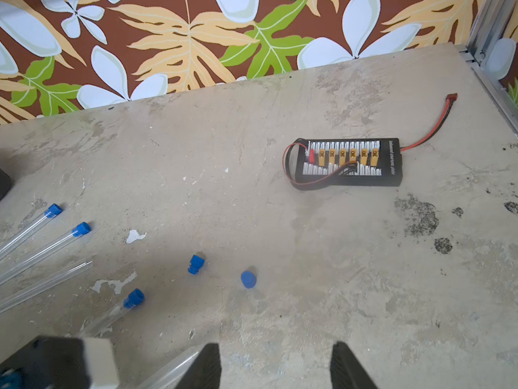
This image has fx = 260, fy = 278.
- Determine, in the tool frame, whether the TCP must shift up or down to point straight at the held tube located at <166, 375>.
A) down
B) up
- A
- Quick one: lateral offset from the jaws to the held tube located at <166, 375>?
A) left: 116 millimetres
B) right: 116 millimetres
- A
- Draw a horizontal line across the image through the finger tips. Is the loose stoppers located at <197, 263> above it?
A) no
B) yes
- B
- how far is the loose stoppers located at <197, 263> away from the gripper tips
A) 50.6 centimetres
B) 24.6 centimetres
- B
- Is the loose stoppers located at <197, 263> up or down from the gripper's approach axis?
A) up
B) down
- B
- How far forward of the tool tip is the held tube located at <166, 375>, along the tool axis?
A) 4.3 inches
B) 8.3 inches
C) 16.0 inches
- A
